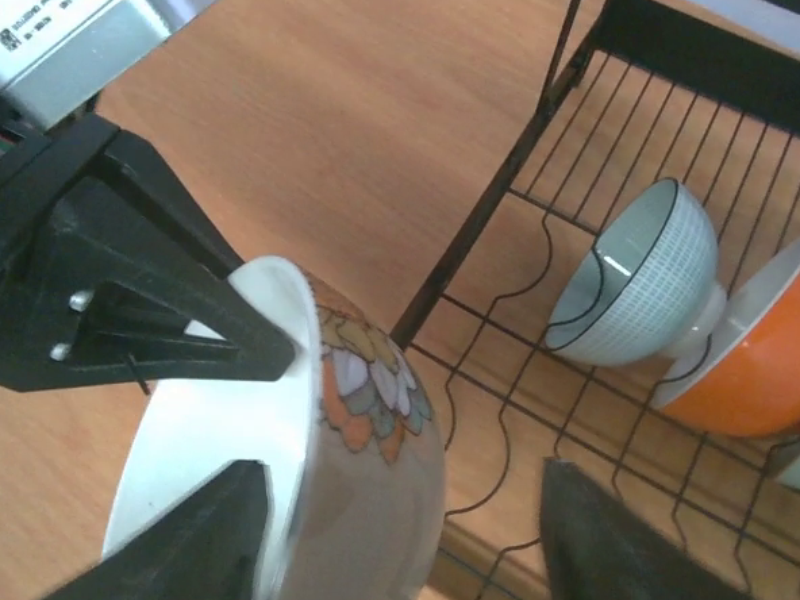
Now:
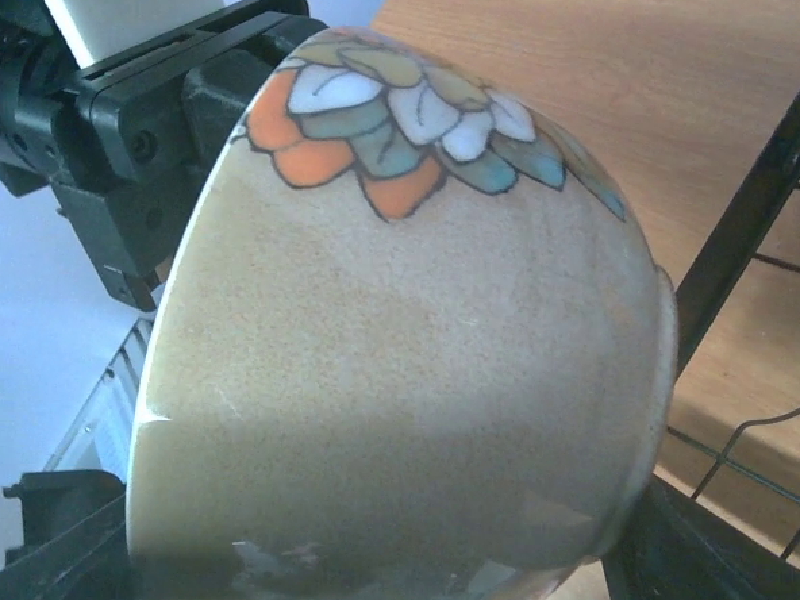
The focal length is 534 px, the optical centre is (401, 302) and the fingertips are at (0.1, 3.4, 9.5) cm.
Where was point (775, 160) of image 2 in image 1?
[434, 282]
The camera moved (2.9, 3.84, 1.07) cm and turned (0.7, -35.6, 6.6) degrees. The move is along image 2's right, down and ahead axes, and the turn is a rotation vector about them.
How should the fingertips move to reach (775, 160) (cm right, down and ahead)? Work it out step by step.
Same point in image 1: (434, 282)
Lens distortion: small
With the camera's turn undone = (434, 282) rotated by (-0.7, 35.6, -6.6) degrees = (831, 256)
Shift in y = 256 - 160 = 96 px
Pixels from centre = 256 - 302 = -46 px
Depth = (focal length * move down - pixels from centre * move ahead) / shift = (534 * 3.84 - (-46) * 1.07) / 96 = (2050.56 - (-49.22)) / 96 = 2099.78 / 96 = 21.9 cm
Right of the camera ≈ 15.6 cm
Down from the camera ≈ -6.0 cm
Offset = (right, down, depth) - fingertips = (15.6, -6.0, 21.9) - (0.1, 3.4, 9.5) = (15.5, -9.4, 12.4) cm
Would the fingertips close on that exact spot? no
